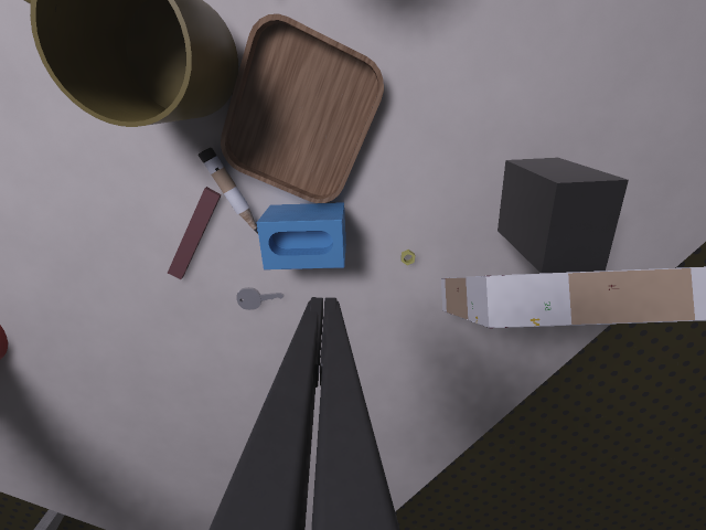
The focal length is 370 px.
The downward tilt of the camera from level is 65°.
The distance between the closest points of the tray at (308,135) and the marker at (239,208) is 9mm.
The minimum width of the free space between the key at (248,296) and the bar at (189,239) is 56mm.
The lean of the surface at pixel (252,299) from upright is 90°.
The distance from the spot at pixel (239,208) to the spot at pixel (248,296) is 98mm.
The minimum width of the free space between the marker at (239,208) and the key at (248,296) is 63mm.
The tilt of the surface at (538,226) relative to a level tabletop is 90°.
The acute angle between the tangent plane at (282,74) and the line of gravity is 90°.
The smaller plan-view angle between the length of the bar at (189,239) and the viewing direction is 30°.
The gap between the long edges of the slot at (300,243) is 22mm.
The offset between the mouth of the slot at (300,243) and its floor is 16mm.
